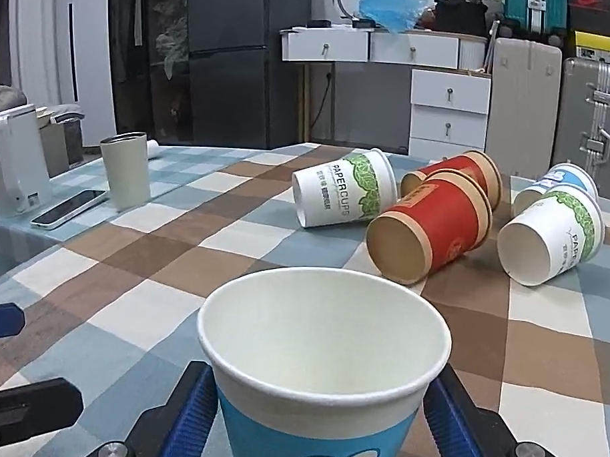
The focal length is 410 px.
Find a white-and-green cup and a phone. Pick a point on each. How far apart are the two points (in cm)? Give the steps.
White-and-green cup: at (344, 196), depth ≈ 37.4 cm
Phone: at (69, 209), depth ≈ 80.3 cm
Gap in the image plane ≈ 59.6 cm
Depth gap = 80.3 - 37.4 = 42.9 cm
Straight-line distance = √(gap in the image plane² + depth gap²) = √(59.6² + 42.9²) = 73.4 cm
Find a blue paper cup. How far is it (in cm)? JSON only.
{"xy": [324, 411], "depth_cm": 9.0}
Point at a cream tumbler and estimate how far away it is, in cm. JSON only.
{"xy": [125, 171], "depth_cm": 71.1}
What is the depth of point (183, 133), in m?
2.898
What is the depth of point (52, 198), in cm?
88.0
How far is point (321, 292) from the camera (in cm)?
14.5
